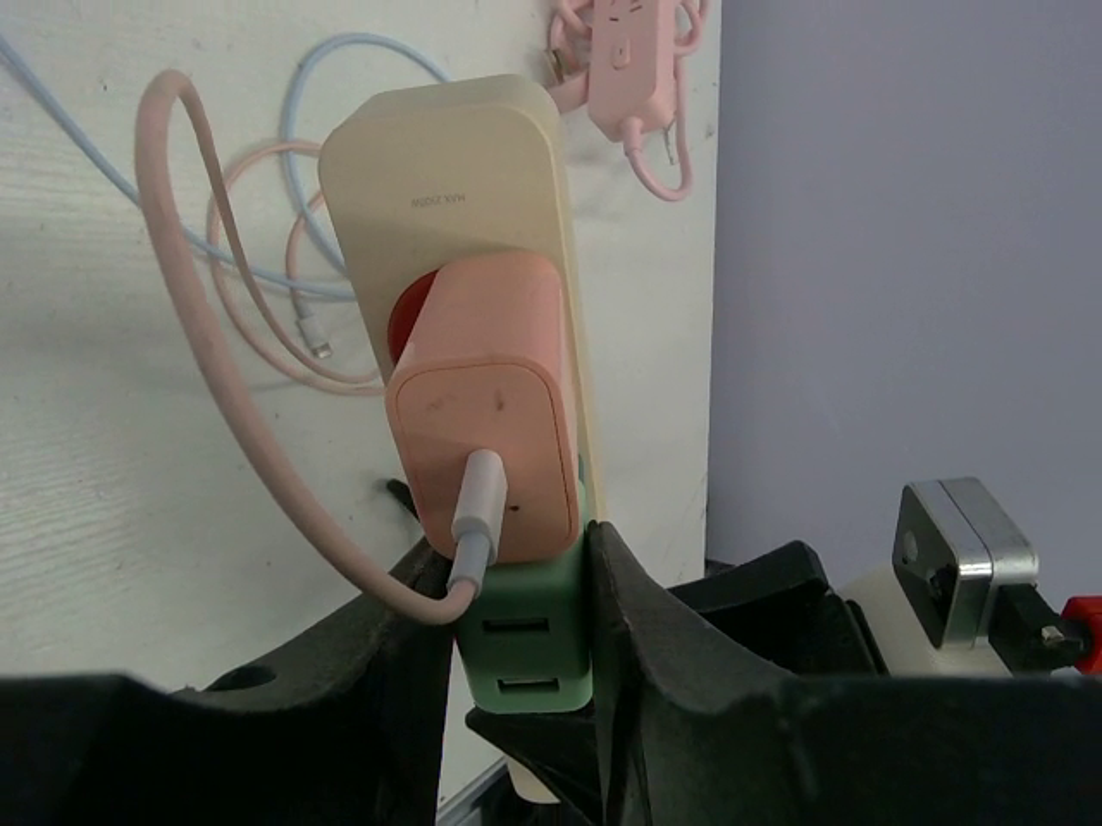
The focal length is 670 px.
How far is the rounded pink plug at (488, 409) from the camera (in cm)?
9.9
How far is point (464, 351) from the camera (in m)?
0.098
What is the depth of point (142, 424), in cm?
25.7
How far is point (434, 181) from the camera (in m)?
0.122
